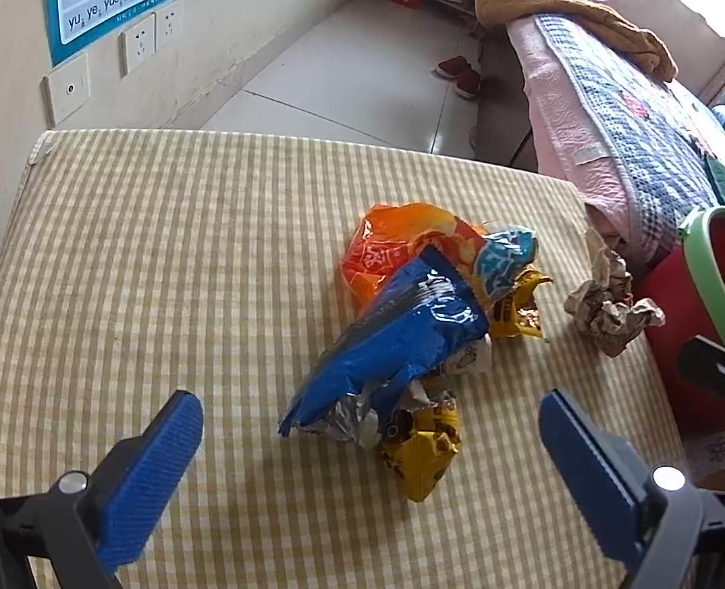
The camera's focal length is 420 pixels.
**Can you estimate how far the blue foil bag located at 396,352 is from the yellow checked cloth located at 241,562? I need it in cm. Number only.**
13.5

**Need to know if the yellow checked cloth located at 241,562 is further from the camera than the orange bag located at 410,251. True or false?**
False

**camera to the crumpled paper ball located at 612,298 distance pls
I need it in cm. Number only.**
30.1

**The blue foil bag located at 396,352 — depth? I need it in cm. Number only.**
19.0

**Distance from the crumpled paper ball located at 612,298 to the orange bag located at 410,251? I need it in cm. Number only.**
18.5

